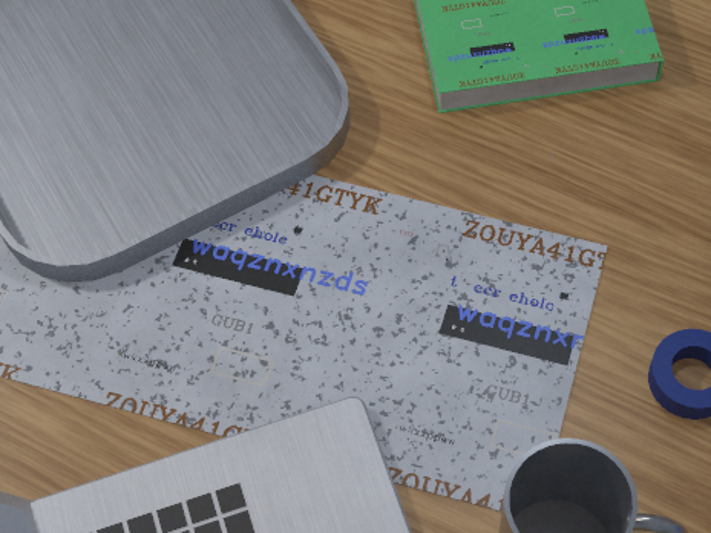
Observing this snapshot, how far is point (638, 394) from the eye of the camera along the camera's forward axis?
2.864 ft

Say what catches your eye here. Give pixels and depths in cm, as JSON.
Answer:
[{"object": "tray", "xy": [124, 85], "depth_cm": 101.6}, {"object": "mug", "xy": [573, 523], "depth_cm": 82.7}]

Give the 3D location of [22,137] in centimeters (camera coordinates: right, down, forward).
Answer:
(-24.5, -9.5, 99.7)

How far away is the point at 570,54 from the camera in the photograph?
98.3cm

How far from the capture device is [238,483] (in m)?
0.844

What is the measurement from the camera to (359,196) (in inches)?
37.77

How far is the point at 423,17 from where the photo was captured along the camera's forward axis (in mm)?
1007

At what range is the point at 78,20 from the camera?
1.048m

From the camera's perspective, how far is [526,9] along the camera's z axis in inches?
39.59

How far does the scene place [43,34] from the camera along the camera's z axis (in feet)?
3.423
